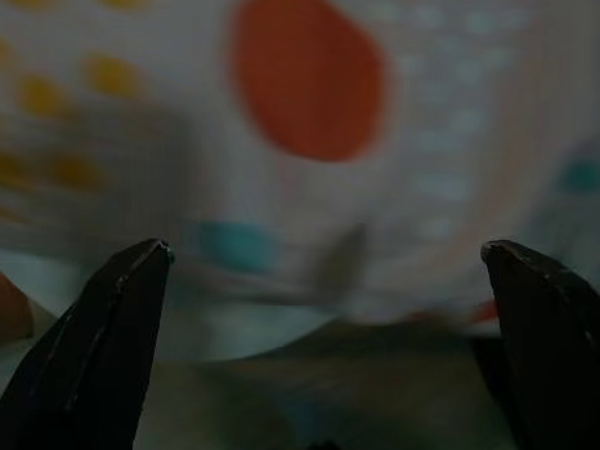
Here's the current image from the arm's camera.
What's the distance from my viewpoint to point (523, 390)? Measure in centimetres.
9.8 centimetres
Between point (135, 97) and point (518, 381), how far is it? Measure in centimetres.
11.7 centimetres
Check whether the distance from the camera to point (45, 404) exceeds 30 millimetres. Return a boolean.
True
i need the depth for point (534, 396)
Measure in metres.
0.092 metres
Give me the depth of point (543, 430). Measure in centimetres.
9.0 centimetres
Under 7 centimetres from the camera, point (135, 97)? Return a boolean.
False
